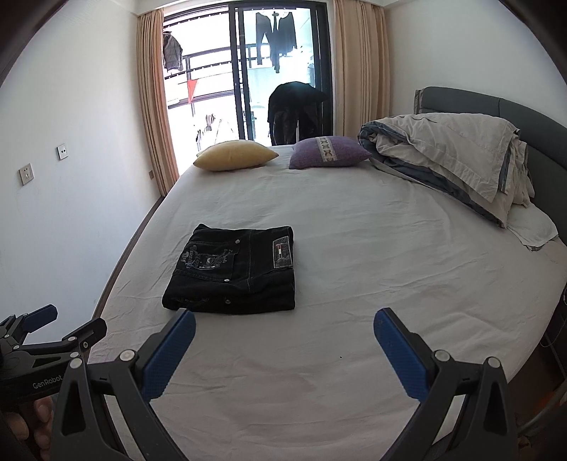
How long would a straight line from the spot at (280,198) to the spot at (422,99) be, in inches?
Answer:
86.7
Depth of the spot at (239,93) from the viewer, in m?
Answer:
2.228
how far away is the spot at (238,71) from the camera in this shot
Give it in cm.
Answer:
200.8
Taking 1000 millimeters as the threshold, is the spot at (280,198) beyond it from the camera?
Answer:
No
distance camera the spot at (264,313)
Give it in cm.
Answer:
36.9
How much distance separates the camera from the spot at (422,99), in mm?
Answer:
1582
